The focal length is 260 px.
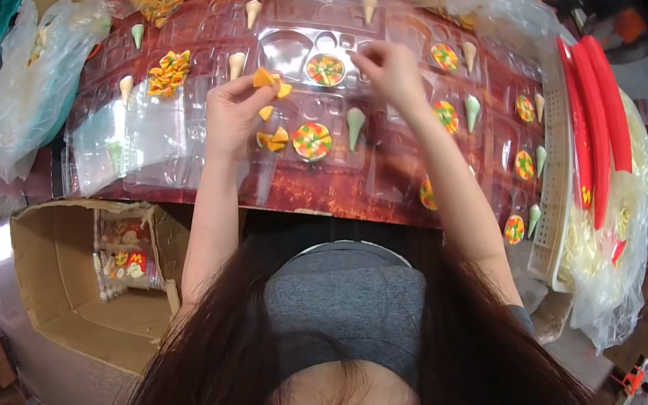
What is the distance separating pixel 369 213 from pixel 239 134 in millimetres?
235

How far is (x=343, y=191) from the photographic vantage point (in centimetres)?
41.1

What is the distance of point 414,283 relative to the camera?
21.9 cm

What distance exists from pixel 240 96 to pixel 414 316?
1.003 feet

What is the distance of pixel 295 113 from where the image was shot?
40.1 centimetres

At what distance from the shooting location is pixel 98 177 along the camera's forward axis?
0.36 metres

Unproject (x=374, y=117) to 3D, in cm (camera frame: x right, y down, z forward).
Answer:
(8.1, -13.6, 40.0)

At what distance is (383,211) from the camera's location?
1.360 ft

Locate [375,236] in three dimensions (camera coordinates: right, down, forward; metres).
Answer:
(0.084, 0.054, 0.421)

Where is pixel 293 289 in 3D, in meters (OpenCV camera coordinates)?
(-0.027, 0.077, 0.224)

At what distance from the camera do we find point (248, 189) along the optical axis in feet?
1.33

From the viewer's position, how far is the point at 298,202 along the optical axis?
1.340 ft

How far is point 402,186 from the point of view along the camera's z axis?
41.4cm

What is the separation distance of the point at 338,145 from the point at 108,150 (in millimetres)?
411

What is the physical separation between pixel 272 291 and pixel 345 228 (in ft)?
0.71

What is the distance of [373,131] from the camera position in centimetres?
40.1

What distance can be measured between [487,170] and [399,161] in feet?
0.58

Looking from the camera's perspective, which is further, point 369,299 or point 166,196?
point 166,196

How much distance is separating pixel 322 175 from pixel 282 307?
242 mm
